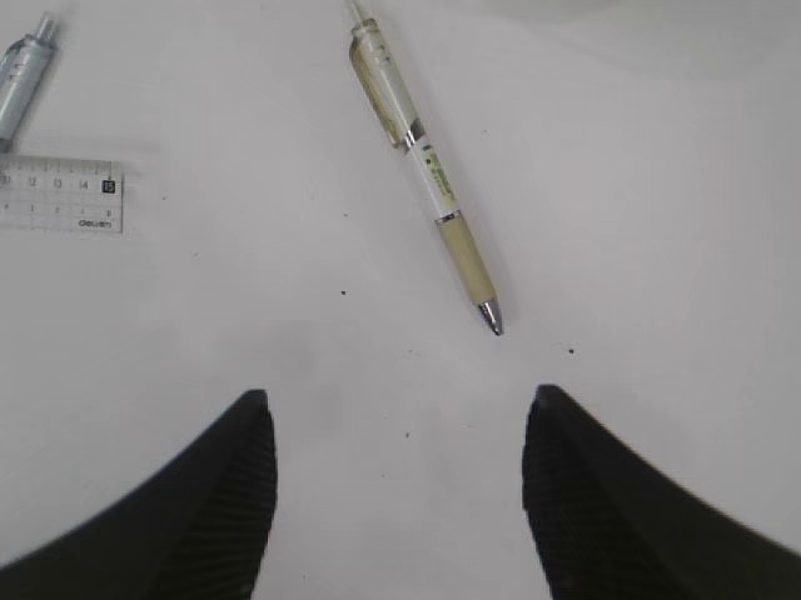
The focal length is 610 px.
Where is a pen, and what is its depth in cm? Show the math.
Pixel: (379, 75)
Edges: (355, 25), (498, 334)
Size in pixels = sqrt((498 - 355)**2 + (334 - 25)**2) = 340 px
Real size ~ 13.8 cm
Distance = focal length * real size / size in pixels = 610 * 13.8 / 340 = 24.8 cm
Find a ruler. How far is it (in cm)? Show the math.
Pixel: (56, 194)
Edges: (59, 230), (62, 159)
Size in pixels = sqrt((62 - 59)**2 + (230 - 159)**2) = 71 px
Real size ~ 2.9 cm
Distance = focal length * real size / size in pixels = 610 * 2.9 / 71 = 24.9 cm
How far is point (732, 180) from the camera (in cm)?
26.1
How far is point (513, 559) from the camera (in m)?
0.276
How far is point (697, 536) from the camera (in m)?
0.071
